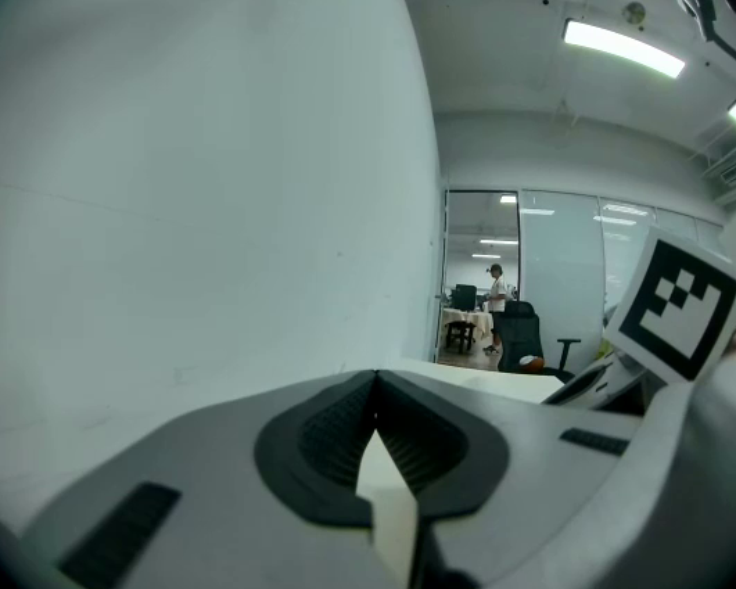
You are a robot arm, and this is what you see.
In this image, the depth of pixel (466, 204) is roughly 7 ft.
The depth of pixel (496, 151) is 6 ft.
Of pixel (447, 166) and pixel (390, 187), the one sitting further away is pixel (447, 166).
Of pixel (196, 334) and pixel (452, 124), the camera is closer to pixel (196, 334).
From pixel (196, 334) to pixel (466, 204) it is 9 ft.
The actual distance between pixel (447, 166) and pixel (390, 187) is close to 7 ft.
